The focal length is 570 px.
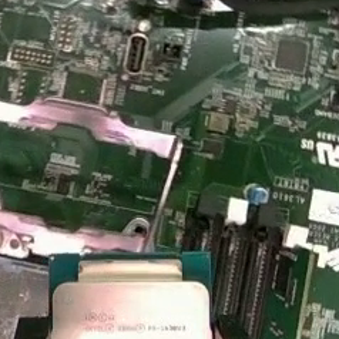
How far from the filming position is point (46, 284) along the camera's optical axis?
19.9 centimetres

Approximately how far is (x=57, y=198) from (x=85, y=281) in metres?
0.055

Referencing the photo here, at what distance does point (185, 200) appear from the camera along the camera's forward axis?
0.210 meters

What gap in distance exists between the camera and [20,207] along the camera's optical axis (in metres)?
0.202

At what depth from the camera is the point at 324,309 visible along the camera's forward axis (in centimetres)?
21.8

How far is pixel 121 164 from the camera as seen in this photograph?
207 mm

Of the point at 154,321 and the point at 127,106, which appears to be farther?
the point at 127,106

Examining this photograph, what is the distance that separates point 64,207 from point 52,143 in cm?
2.4

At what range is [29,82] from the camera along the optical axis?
20.2cm

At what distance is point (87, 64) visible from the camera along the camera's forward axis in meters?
0.205

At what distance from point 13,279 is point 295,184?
10.7 centimetres

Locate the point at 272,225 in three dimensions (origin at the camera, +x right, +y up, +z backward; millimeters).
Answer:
(34, -18, -196)

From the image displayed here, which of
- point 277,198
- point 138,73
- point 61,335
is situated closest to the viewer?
point 61,335

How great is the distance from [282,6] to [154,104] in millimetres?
58

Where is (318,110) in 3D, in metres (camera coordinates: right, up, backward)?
(0.055, 0.022, -0.217)

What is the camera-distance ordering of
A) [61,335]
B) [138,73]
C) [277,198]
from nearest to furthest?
[61,335] < [138,73] < [277,198]

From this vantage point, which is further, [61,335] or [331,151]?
[331,151]

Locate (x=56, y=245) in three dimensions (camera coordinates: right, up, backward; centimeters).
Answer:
(-3.9, -2.6, -19.2)

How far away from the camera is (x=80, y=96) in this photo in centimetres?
20.5

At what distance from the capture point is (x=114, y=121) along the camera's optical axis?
20.6 cm

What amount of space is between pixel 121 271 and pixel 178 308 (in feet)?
0.059
